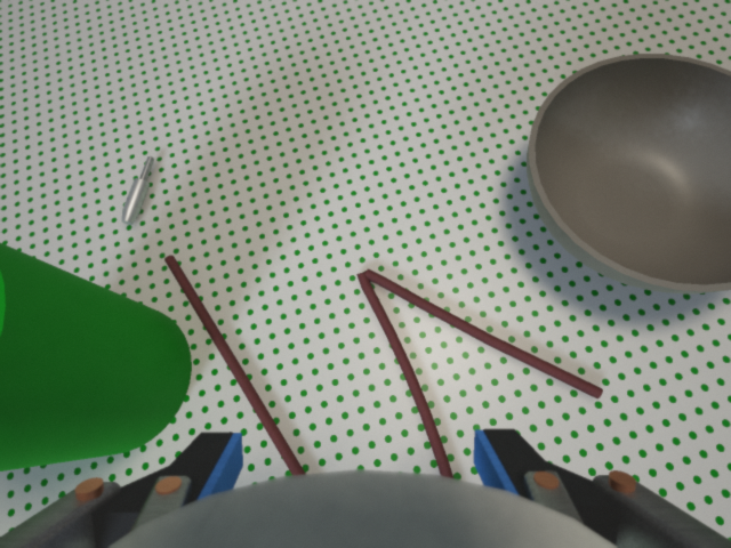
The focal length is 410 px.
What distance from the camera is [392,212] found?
235 mm

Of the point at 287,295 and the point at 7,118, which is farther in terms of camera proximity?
the point at 7,118

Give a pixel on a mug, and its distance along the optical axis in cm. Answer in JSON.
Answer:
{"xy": [81, 367], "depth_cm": 13.8}

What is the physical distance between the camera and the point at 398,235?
23.1 cm

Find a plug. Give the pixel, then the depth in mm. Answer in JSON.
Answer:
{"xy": [137, 194], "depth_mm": 242}

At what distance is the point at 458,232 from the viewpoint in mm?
229

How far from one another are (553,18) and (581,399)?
24.7cm

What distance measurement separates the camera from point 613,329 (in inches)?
8.10

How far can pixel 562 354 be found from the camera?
20.3 centimetres

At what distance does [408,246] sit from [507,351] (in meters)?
0.076

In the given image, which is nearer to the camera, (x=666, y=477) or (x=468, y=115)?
(x=666, y=477)

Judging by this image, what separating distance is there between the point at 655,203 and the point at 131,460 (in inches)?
11.97

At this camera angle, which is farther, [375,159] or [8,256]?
[375,159]

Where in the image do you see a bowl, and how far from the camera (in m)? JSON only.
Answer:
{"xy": [639, 170], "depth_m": 0.229}

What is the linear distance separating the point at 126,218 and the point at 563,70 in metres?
0.285

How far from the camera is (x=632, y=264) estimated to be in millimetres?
208

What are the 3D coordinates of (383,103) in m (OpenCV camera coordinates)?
(0.011, -0.110, 0.261)

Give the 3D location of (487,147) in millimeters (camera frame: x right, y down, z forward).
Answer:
(73, -76, 245)

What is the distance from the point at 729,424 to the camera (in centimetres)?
18.8

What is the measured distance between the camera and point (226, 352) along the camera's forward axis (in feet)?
0.689
